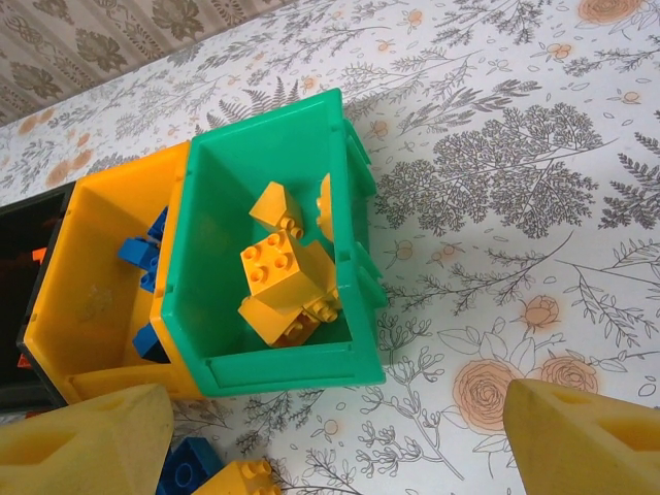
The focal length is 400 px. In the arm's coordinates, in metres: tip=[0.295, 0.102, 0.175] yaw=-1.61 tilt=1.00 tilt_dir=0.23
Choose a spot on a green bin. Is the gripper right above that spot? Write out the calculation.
Green bin: pixel (301, 141)
Where the gripper would land: (450, 439)
Offset right in the picture ≈ -0.065 m
Offset up in the picture ≈ 0.196 m
Picture right, in the arm's axes = (cos(yaw), sin(yaw)) = (cos(-1.61), sin(-1.61)) = (-0.039, -0.999)
Picture up, in the arm's axes = (-sin(yaw), cos(yaw)) = (0.999, -0.039)
Move = offset right × picture right + offset up × picture up = -0.065 × (-0.039, -0.999) + 0.196 × (0.999, -0.039) = (0.198, 0.057) m
Goal = tip + move = (0.295, 0.102) + (0.198, 0.057) = (0.493, 0.159) m
Length of the move = √(0.198² + 0.057²) = 0.206 m
Lined up (within 0.02 m)? 0.206 ≥ 0.02, so no
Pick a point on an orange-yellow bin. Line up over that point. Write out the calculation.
Orange-yellow bin: pixel (93, 306)
Where the gripper would land: (450, 439)
Offset right in the picture ≈ -0.255 m
Offset up in the picture ≈ 0.105 m
Picture right, in the arm's axes = (cos(yaw), sin(yaw)) = (cos(-1.61), sin(-1.61)) = (-0.039, -0.999)
Picture up, in the arm's axes = (-sin(yaw), cos(yaw)) = (0.999, -0.039)
Move = offset right × picture right + offset up × picture up = -0.255 × (-0.039, -0.999) + 0.105 × (0.999, -0.039) = (0.115, 0.251) m
Goal = tip + move = (0.295, 0.102) + (0.115, 0.251) = (0.410, 0.353) m
Length of the move = √(0.115² + 0.251²) = 0.276 m
Lined up before moving (within 0.02 m)? 0.276 ≥ 0.02, so no
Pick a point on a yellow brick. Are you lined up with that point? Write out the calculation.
Yellow brick: pixel (275, 210)
Where the gripper would land: (450, 439)
Offset right in the picture ≈ -0.095 m
Offset up in the picture ≈ 0.156 m
Picture right, in the arm's axes = (cos(yaw), sin(yaw)) = (cos(-1.61), sin(-1.61)) = (-0.039, -0.999)
Picture up, in the arm's axes = (-sin(yaw), cos(yaw)) = (0.999, -0.039)
Move = offset right × picture right + offset up × picture up = -0.095 × (-0.039, -0.999) + 0.156 × (0.999, -0.039) = (0.160, 0.089) m
Goal = tip + move = (0.295, 0.102) + (0.160, 0.089) = (0.455, 0.191) m
Length of the move = √(0.160² + 0.089²) = 0.183 m
Lined up (within 0.02 m)? 0.183 ≥ 0.02, so no
